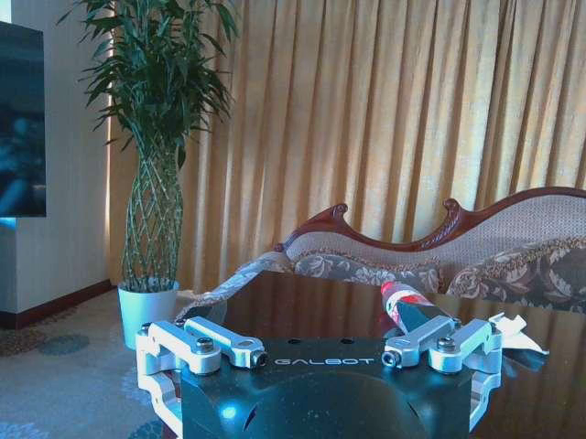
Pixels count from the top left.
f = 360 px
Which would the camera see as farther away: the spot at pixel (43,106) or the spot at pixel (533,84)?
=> The spot at pixel (533,84), by depth.
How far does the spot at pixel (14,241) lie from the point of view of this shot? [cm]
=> Looks like 206 centimeters.
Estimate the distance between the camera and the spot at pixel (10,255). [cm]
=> Looks like 207 centimeters.
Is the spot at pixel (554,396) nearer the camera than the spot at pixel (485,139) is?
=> Yes.
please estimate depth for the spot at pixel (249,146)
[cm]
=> Depth: 256 centimeters.
